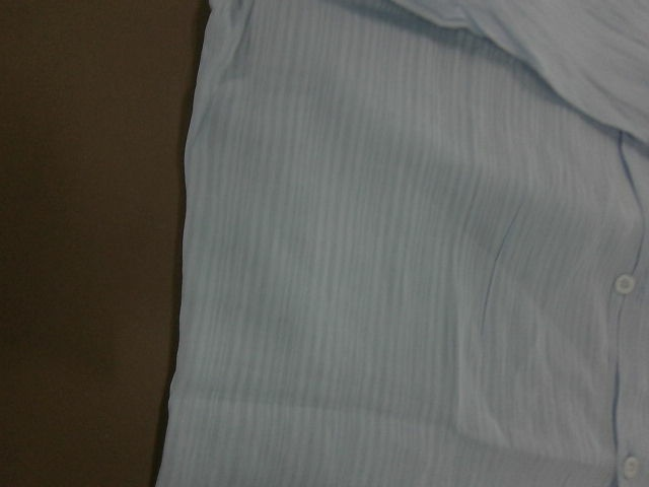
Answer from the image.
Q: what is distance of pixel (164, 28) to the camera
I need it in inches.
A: 8.9 inches
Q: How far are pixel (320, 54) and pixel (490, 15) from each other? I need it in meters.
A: 0.108 meters
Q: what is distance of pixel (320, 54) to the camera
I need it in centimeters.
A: 24.5 centimeters
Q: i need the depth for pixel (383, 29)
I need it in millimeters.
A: 258 millimeters
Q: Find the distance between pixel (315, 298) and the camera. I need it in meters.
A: 0.234 meters
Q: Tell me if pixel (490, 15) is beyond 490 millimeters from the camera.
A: no
